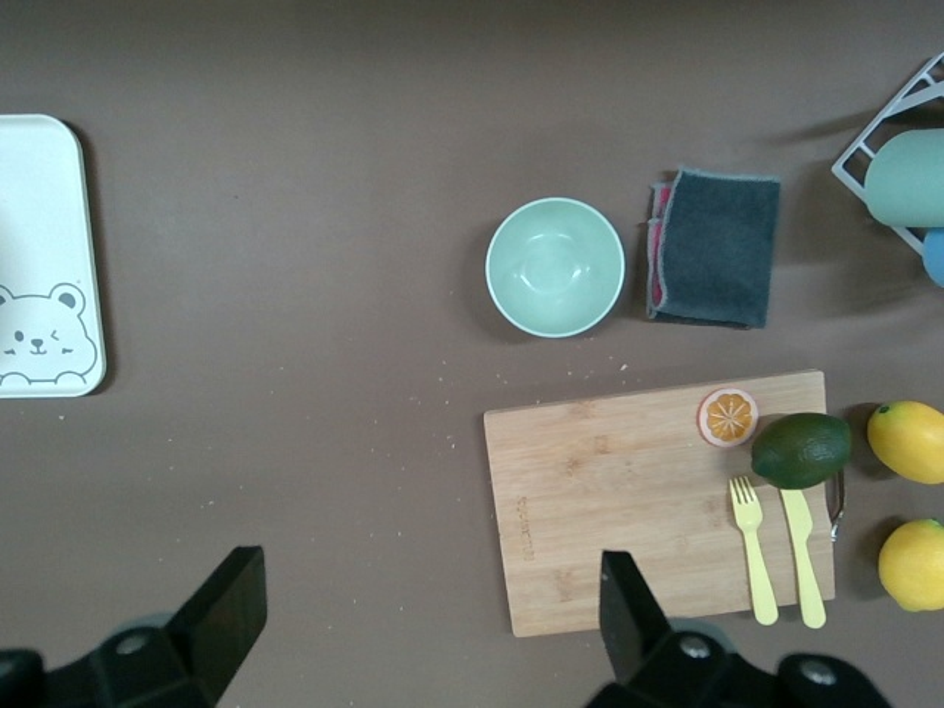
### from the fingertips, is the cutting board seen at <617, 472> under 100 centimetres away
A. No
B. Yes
B

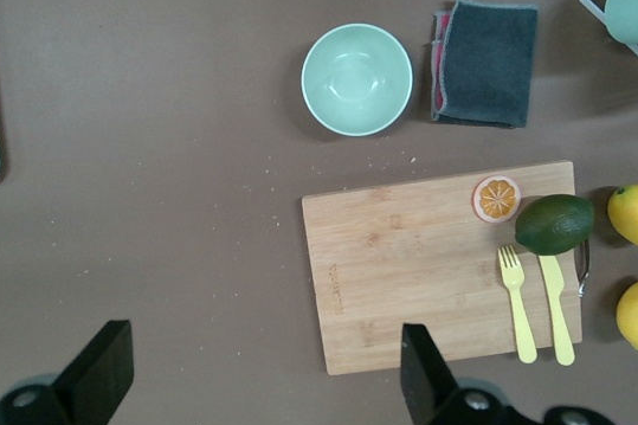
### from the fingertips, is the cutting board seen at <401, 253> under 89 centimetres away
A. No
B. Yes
B

